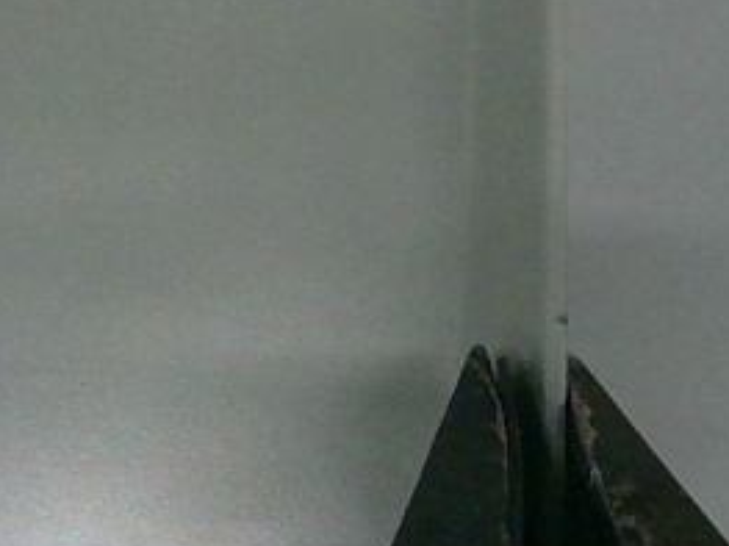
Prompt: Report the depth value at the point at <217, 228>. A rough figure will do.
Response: 11 cm

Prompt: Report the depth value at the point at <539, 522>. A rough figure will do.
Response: 9 cm

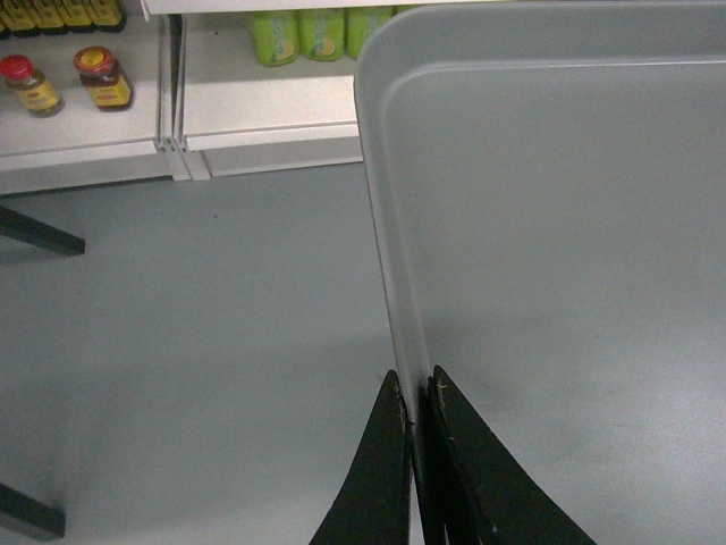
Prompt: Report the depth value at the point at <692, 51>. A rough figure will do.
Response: 16 cm

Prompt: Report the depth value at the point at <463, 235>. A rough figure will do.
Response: 12 cm

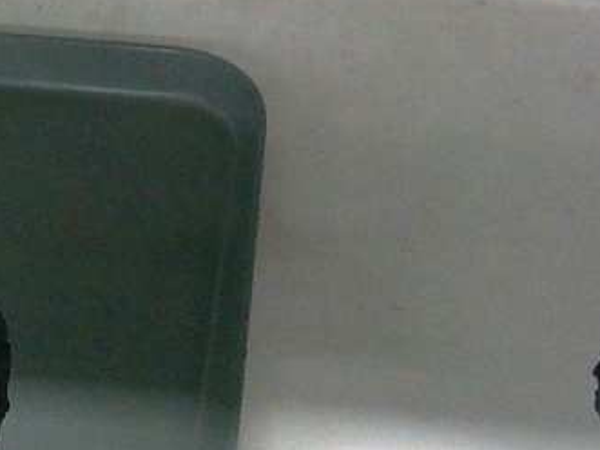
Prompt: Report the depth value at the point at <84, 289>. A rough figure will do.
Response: 20 cm

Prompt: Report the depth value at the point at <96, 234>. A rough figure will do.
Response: 21 cm

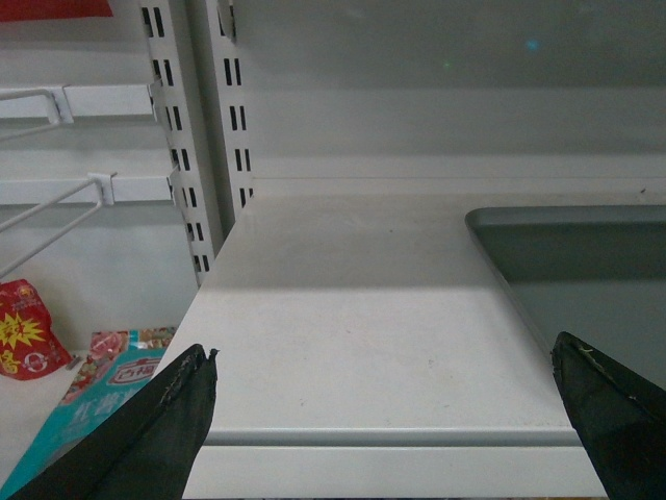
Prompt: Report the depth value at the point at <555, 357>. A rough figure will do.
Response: 10 cm

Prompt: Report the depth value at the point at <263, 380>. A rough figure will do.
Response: 25 cm

